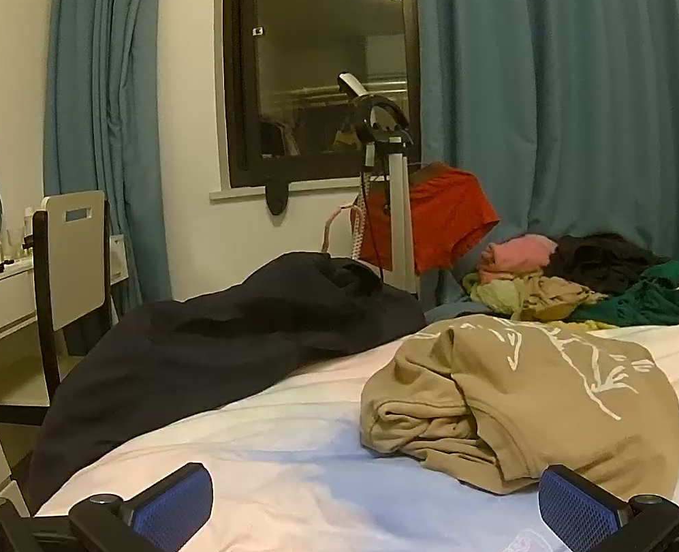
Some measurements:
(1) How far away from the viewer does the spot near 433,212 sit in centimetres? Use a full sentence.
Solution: Relative to the camera, the spot near 433,212 sits at a depth of 134 cm.
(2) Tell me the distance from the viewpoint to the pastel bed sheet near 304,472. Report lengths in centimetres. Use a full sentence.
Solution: The estimated depth of the pastel bed sheet near 304,472 from the camera is 41 cm.
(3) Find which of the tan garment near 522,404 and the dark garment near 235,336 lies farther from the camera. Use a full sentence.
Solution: Measured from the camera, the farther of the tan garment near 522,404 and the dark garment near 235,336 is the dark garment.
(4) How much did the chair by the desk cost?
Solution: I can't tell the chair's price from a photo.
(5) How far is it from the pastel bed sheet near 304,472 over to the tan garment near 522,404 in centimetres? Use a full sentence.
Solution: The straight-line distance between the pastel bed sheet near 304,472 and the tan garment near 522,404 is 20 cm.
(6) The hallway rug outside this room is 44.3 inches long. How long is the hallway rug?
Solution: 44.3 inches
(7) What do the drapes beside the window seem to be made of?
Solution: They seem to be made of fabric.
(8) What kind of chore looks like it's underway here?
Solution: It looks like clothes are being sorted or folded on a bed.
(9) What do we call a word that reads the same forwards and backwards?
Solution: A word that reads the same both ways is called a palindrome.
